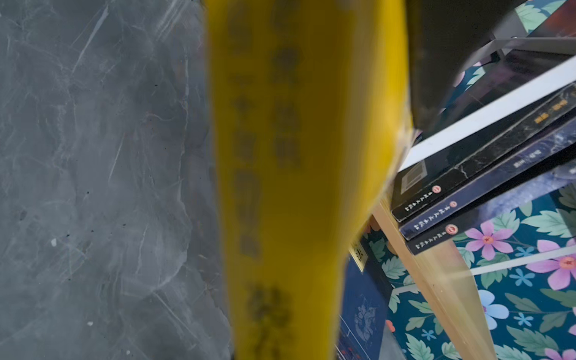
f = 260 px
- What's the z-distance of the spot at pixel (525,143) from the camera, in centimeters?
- About 18.0 centimeters.
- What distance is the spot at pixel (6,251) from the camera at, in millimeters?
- About 188 millimeters.
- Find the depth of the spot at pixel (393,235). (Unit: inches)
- About 9.3 inches.
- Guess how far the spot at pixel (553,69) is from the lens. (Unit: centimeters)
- About 15.0 centimeters.
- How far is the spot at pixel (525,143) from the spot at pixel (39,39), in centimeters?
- About 44.8 centimeters.
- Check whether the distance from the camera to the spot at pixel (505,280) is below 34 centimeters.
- No.
